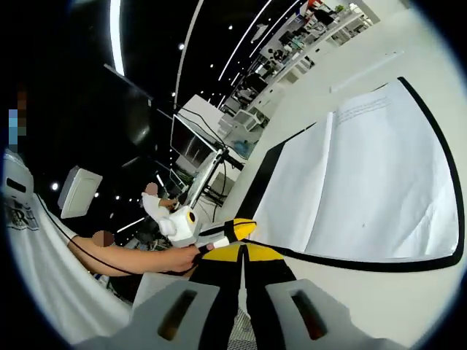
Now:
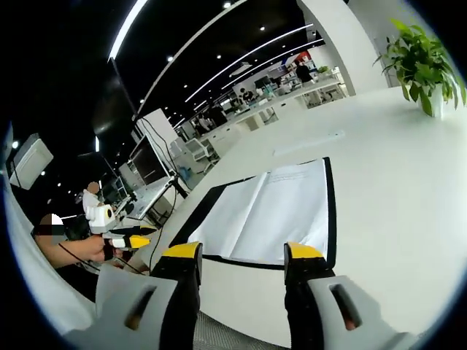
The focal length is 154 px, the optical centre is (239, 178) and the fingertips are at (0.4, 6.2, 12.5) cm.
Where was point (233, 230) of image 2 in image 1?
[308, 200]
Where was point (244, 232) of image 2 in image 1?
[324, 203]
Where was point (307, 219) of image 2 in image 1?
[422, 167]
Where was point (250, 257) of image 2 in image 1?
[338, 249]
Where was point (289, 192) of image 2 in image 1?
[375, 128]
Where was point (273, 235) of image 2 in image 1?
[374, 206]
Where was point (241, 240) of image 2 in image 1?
[323, 219]
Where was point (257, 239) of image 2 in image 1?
[348, 215]
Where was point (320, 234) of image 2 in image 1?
[446, 196]
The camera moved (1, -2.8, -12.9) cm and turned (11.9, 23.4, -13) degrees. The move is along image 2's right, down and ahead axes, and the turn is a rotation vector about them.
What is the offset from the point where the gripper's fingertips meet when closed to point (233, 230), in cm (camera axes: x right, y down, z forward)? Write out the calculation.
Same point in image 1: (308, 200)
Lens distortion: small
Corrected for the turn = (308, 200) rotated by (-11.9, -23.4, 13) degrees = (233, 239)
Disparity in y = 239 − 230 = 9 px, too small to triangulate
Depth ≈ 34.8 cm
Right of the camera ≈ -1.4 cm
Down from the camera ≈ 12.4 cm
Offset = (right, down, depth) − fingertips = (-1.4, 12.4, 34.8) − (0.4, 6.2, 12.5) = (-1.8, 6.2, 22.3) cm
Would the fingertips close on that exact spot? no
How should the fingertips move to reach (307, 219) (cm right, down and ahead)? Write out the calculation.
Same point in image 1: (422, 167)
Lens distortion: too large to triangulate
Depth ≈ 25.8 cm
Right of the camera ≈ 12.5 cm
Down from the camera ≈ 7.5 cm
Offset = (right, down, depth) − fingertips = (12.5, 7.5, 25.8) − (0.4, 6.2, 12.5) = (12.1, 1.3, 13.3) cm
Would the fingertips close on that exact spot? no
